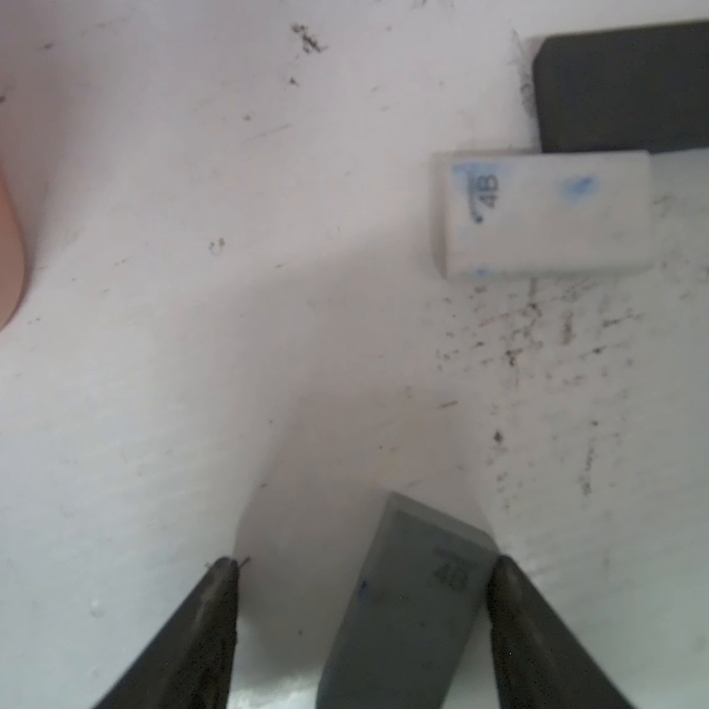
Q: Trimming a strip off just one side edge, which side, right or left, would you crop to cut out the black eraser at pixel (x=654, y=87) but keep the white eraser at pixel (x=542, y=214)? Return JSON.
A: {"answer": "right"}
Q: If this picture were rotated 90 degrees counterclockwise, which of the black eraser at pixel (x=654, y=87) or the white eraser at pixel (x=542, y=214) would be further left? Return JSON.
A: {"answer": "the black eraser"}
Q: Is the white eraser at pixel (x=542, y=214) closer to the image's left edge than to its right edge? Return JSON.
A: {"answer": "no"}
